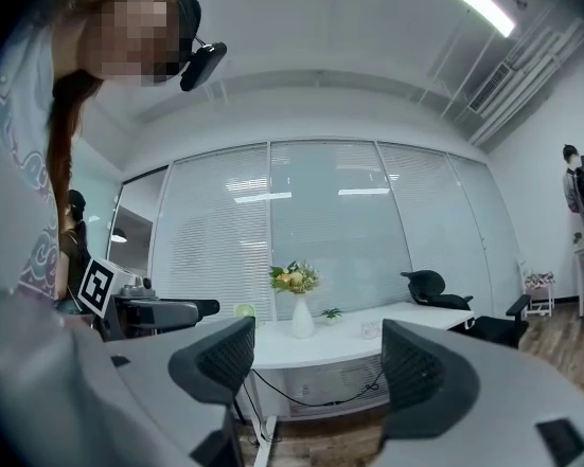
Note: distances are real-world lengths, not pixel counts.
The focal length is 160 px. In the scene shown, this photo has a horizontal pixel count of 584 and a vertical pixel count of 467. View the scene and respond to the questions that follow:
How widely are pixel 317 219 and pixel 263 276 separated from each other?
1.889 ft

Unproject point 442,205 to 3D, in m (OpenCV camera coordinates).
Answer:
(1.459, -0.296, 1.160)

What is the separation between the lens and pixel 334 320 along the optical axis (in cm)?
75.2

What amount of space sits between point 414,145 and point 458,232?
1067 millimetres

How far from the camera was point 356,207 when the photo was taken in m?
1.21

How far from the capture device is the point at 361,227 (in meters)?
1.16

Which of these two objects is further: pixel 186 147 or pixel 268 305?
pixel 186 147

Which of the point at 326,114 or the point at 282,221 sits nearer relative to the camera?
the point at 282,221

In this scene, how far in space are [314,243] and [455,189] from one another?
1.72 metres

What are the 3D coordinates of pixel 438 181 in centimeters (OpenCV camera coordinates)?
(152.1, -58.2, 124.6)

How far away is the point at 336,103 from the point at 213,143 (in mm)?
1492

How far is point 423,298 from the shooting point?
699 millimetres

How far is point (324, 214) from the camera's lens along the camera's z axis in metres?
1.21

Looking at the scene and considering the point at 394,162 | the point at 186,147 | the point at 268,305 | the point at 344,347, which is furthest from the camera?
the point at 186,147

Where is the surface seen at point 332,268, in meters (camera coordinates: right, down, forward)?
(0.282, 0.248, 1.084)

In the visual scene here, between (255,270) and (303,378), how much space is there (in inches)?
32.03

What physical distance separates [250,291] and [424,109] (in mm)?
3283

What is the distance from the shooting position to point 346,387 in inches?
30.76

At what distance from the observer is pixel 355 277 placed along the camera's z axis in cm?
105.0

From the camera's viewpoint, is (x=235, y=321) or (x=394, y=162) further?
(x=394, y=162)

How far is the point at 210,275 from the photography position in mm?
1130

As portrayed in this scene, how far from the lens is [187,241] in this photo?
123.1 cm

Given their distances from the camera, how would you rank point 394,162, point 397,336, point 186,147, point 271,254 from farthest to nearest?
point 186,147 → point 394,162 → point 271,254 → point 397,336
